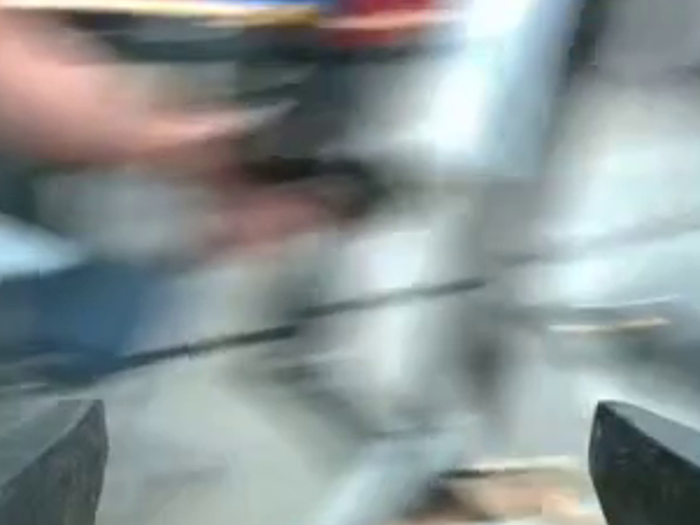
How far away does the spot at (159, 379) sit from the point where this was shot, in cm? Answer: 230.9
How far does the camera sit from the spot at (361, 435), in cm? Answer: 223.3
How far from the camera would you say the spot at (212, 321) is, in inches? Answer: 106.3
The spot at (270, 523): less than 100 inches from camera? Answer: yep
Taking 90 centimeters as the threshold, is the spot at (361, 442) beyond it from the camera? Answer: yep
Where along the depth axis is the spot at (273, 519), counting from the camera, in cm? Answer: 184.7
